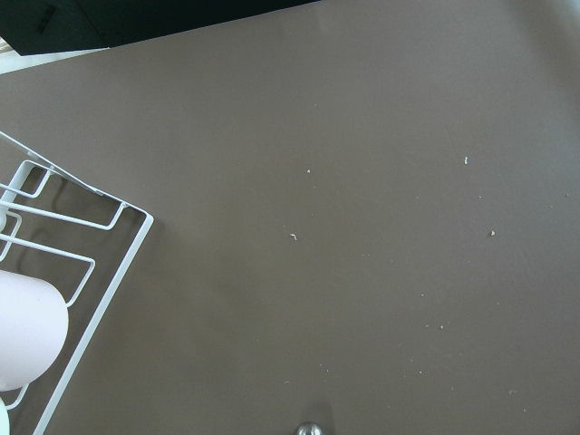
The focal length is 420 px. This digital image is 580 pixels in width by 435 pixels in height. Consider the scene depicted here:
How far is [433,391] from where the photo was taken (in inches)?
13.75

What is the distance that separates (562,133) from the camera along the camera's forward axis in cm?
39.9

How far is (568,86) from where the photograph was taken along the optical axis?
0.410 m

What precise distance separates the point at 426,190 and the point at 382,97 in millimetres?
101

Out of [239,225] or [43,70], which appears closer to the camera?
[239,225]

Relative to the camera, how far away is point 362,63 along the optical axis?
420mm

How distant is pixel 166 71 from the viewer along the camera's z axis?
422 mm

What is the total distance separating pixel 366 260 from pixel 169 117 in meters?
0.232

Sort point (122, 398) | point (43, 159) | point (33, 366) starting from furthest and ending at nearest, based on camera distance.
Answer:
point (43, 159) → point (122, 398) → point (33, 366)

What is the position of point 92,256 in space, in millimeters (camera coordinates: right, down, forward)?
(-178, 32, 379)

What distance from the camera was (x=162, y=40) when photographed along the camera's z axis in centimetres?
43.0

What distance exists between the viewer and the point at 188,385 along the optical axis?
354 millimetres

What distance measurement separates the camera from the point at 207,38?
429 millimetres

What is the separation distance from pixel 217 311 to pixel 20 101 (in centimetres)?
29.0

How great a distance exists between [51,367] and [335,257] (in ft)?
0.857

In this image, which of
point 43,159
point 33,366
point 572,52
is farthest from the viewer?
point 572,52

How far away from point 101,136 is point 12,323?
21.4cm

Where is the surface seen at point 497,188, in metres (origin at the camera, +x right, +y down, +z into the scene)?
(0.191, -0.029, 0.388)

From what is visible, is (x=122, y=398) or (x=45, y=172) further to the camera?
(x=45, y=172)

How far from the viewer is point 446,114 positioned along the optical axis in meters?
0.406

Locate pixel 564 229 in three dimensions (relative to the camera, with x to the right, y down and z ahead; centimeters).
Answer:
(24.6, 0.9, 37.8)

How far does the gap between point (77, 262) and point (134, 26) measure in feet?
0.881
